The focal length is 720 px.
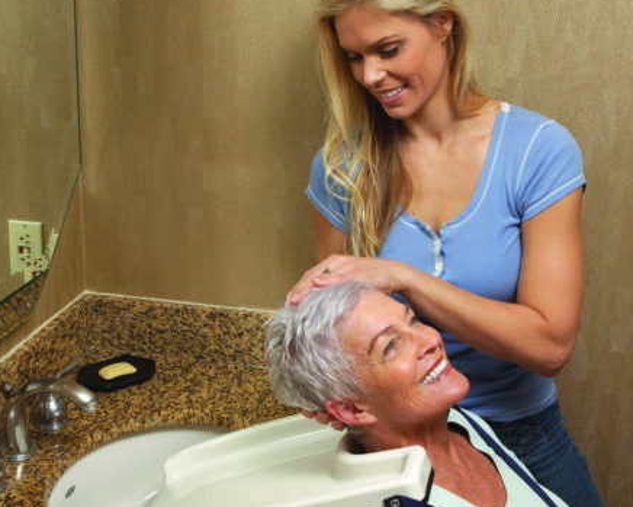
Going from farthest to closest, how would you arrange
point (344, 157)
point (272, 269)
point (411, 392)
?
point (272, 269) → point (344, 157) → point (411, 392)

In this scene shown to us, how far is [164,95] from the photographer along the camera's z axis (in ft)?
6.03

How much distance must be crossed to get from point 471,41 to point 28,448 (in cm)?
124

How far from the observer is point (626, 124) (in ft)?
5.39

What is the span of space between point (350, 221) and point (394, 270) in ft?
1.03

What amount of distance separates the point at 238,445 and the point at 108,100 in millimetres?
958

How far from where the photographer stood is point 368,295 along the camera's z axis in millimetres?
1202

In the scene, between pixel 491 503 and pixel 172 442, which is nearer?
pixel 491 503

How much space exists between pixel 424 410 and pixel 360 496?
201mm

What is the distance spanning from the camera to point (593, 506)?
156 centimetres

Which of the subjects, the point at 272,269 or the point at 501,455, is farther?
the point at 272,269

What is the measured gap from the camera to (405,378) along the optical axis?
1171 millimetres

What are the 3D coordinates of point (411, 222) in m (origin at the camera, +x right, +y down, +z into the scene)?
(0.20, -0.06, 1.53)

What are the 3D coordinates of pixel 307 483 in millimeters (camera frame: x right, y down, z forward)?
(-16, 393, 1233)

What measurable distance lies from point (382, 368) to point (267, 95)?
88cm

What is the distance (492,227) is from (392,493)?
2.03 feet

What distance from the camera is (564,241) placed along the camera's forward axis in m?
1.40

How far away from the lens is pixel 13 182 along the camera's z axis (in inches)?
60.1

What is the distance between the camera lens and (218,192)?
74.1 inches

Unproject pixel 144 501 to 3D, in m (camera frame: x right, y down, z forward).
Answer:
(-0.39, 0.56, 1.65)

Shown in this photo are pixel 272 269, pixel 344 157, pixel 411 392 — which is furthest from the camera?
pixel 272 269

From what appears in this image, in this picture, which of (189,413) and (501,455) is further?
(189,413)

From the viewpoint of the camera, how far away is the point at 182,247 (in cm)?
194
